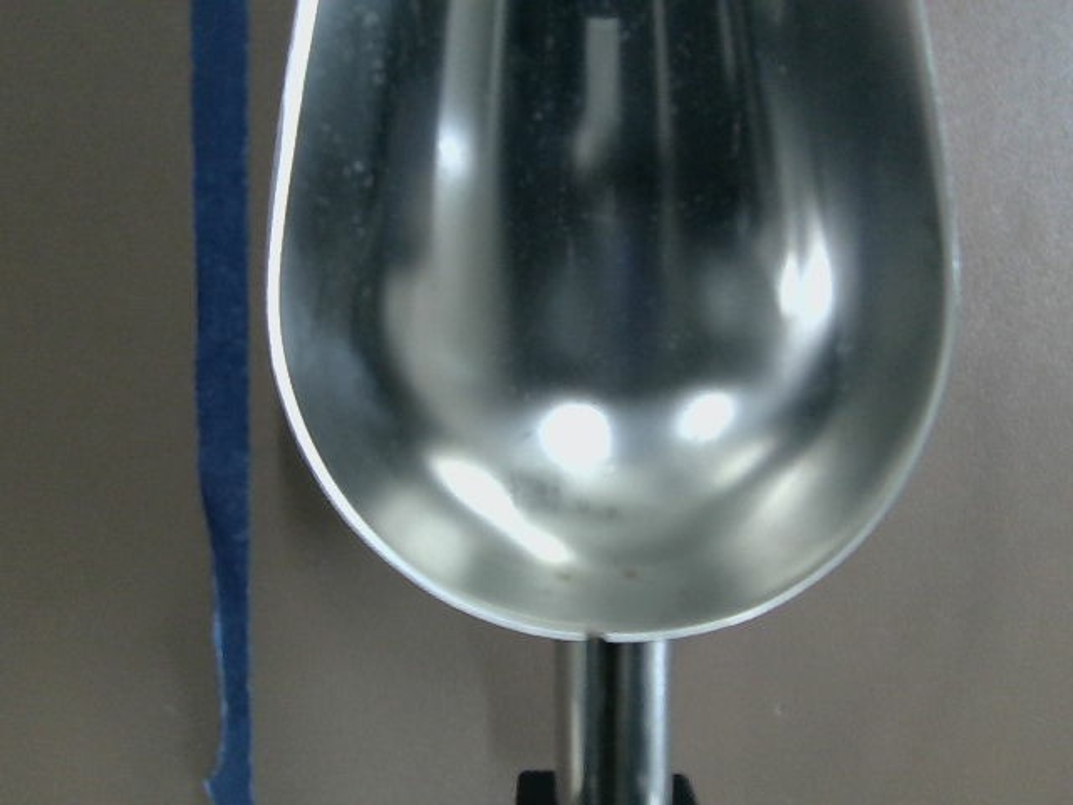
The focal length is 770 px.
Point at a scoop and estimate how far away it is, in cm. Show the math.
Location: (612, 259)
Edges: (284, 402), (936, 402)
Span in pixels = 936 - 284 = 652 px
True span: about 11.1 cm
Distance from the camera = focal length * true span / span in pixels = 770 * 11.1 / 652 = 13.1 cm
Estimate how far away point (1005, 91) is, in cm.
15.9
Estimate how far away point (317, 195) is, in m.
0.12
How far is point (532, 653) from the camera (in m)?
0.17
